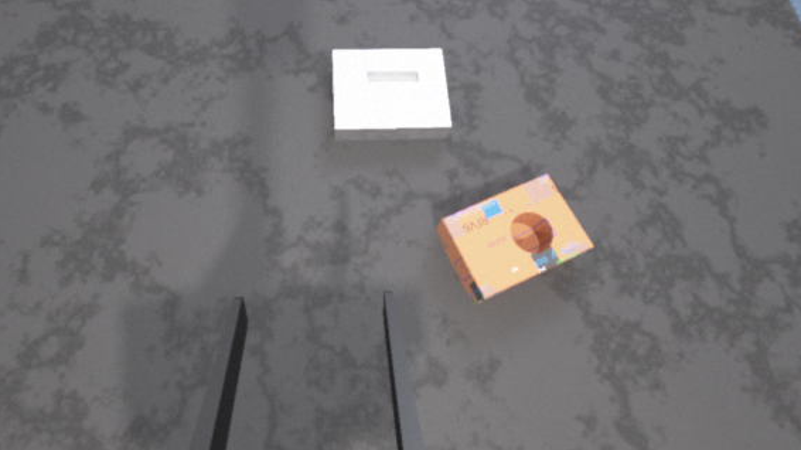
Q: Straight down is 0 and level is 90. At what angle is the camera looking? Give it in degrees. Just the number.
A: 19
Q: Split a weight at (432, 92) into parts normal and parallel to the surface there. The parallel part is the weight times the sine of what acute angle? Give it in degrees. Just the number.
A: 0
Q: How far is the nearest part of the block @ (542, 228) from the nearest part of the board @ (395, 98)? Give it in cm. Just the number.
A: 5
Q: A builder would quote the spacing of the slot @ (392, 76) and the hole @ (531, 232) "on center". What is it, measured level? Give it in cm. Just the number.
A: 12
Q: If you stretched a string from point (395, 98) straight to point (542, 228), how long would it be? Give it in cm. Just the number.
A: 11
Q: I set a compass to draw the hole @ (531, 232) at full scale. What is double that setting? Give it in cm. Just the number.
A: 2
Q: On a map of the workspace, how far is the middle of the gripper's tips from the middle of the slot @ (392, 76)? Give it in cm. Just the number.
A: 15
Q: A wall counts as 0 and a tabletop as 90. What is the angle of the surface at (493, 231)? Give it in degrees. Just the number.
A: 90
